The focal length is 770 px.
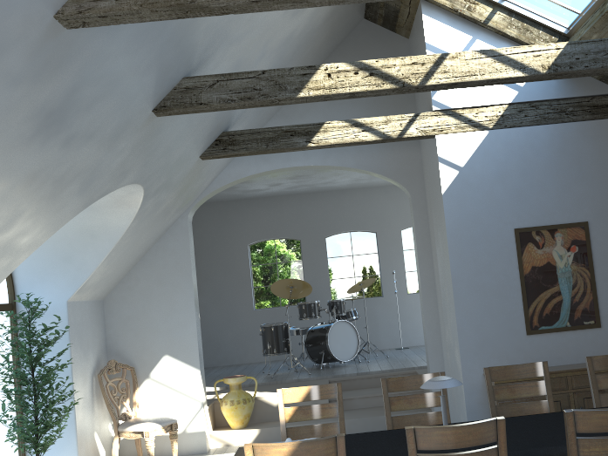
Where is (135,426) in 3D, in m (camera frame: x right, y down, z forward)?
(-1.73, 2.05, 8.13)

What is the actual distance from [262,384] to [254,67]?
5033mm

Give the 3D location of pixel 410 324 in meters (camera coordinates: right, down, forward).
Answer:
(1.92, 1.74, 13.84)

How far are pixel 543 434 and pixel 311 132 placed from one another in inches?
165

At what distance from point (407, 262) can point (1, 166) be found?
10.2 metres

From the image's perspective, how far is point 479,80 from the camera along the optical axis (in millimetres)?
5661

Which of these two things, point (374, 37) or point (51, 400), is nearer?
point (51, 400)

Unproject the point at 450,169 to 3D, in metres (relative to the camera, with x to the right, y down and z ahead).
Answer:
(1.45, -0.58, 7.58)

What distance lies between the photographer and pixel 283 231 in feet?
46.1

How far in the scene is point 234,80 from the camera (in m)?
5.73

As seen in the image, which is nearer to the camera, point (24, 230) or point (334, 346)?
point (24, 230)

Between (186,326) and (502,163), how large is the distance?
394cm

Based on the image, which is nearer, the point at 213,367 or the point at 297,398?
the point at 297,398

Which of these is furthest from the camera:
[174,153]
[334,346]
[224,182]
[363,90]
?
[334,346]

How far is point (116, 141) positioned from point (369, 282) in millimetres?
7208

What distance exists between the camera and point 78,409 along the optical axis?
25.4 feet

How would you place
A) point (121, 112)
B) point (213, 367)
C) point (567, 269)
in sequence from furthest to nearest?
1. point (213, 367)
2. point (567, 269)
3. point (121, 112)

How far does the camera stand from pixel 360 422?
8932 mm

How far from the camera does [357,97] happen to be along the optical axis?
5841 mm

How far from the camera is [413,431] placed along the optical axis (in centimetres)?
354

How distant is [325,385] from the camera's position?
555cm

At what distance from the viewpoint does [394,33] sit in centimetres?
901

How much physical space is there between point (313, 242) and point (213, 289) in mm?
1982
